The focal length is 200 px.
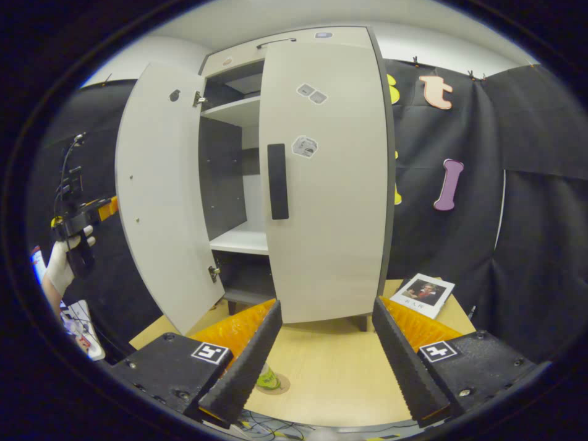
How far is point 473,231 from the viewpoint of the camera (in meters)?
0.730

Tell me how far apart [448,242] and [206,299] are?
1.126 meters

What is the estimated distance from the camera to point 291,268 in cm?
41.5

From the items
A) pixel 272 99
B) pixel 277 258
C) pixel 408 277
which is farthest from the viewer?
pixel 408 277

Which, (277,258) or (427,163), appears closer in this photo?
(277,258)

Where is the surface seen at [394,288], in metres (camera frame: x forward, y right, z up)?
(0.763, 0.447, -0.351)

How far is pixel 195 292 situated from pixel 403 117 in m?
1.166

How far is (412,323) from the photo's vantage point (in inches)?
3.43

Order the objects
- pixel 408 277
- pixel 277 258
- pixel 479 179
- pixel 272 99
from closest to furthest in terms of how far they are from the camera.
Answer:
1. pixel 272 99
2. pixel 277 258
3. pixel 479 179
4. pixel 408 277

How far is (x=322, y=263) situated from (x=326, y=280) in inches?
2.13

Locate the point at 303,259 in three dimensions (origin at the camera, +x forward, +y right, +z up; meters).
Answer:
(0.410, 0.018, -0.093)

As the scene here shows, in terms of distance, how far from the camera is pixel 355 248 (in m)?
0.408

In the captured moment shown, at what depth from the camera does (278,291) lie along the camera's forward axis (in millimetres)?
430

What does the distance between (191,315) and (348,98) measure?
2.292 feet

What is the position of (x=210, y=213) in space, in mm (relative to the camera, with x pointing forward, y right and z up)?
(566, -255, 24)

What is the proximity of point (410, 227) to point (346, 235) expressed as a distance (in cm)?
65.9

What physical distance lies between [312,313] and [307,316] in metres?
0.019

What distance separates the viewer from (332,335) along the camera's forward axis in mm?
519

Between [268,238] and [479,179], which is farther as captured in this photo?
[479,179]

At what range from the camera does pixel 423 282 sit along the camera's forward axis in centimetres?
57.0

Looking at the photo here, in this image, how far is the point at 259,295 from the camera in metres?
0.612

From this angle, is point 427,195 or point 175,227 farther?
point 427,195

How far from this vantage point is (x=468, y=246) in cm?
75.8
